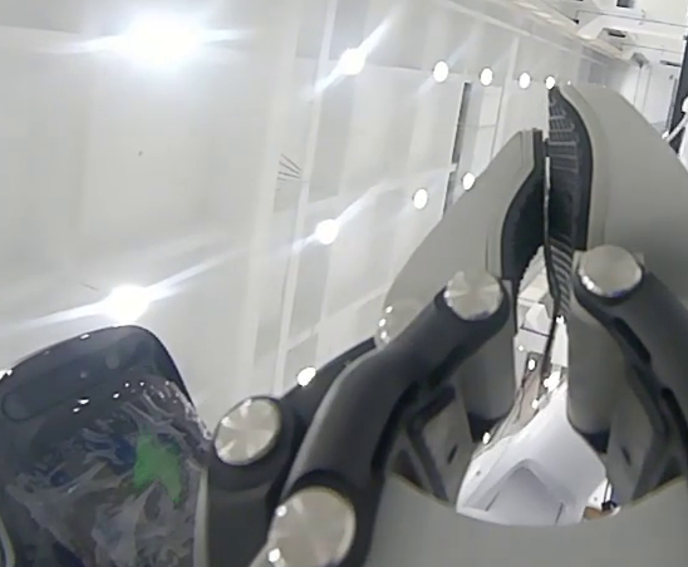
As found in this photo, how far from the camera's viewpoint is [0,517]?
1.573ft

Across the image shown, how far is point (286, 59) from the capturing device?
14.216ft

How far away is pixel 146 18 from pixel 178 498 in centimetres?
367.7

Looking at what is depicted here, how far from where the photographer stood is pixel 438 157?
239.94 inches

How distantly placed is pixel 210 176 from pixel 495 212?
14.320 feet

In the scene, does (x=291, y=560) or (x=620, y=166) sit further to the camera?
(x=620, y=166)

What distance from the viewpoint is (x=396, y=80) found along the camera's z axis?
17.391ft

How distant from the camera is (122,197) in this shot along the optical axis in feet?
13.002

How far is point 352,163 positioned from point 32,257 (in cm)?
241.0

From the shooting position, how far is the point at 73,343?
51.9 cm

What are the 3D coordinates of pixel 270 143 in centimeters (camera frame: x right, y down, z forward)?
(-51.9, -98.8, 452.3)

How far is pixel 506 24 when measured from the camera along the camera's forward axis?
20.173ft

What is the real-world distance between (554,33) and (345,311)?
4041 millimetres

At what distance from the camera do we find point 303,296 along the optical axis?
210.32 inches

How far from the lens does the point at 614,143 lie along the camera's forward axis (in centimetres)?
9.7

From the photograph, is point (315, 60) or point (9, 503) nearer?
point (9, 503)

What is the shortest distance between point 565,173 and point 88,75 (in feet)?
12.641

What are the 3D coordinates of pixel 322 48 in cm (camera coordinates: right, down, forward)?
(-19.1, -173.7, 450.2)

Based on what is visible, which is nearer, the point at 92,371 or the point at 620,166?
the point at 620,166

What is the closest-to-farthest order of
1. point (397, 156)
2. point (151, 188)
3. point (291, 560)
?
point (291, 560) → point (151, 188) → point (397, 156)

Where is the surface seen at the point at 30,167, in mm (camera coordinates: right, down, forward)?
(-1606, -609, 3542)

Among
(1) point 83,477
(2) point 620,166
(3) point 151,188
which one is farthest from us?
(3) point 151,188
